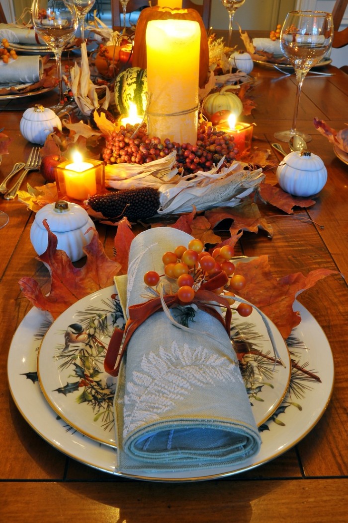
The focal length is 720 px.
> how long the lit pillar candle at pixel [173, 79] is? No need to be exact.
0.17 meters
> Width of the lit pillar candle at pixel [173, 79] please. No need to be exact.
0.07 meters
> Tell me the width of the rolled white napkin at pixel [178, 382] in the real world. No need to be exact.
0.10 meters
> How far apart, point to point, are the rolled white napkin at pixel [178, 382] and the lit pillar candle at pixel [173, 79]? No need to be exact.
0.54 meters
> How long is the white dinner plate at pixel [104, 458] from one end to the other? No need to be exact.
0.28 meters
